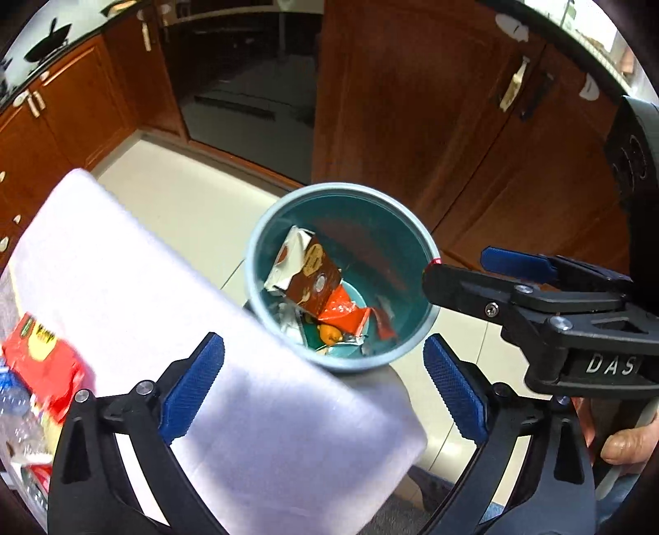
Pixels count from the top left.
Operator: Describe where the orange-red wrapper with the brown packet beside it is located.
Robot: It is inside the round teal bin on the floor.
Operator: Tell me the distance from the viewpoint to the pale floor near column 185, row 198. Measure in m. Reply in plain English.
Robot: The camera depth at the pale floor near column 185, row 198 is 0.823 metres.
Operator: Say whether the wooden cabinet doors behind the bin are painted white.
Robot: No, the cabinet doors are reddish-brown wood.
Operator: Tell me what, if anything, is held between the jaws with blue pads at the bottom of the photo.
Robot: Nothing is held between those jaws; they are open and empty.
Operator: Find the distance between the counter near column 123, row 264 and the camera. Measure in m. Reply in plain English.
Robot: From the viewpoint of this photo, the counter near column 123, row 264 is 0.191 metres away.
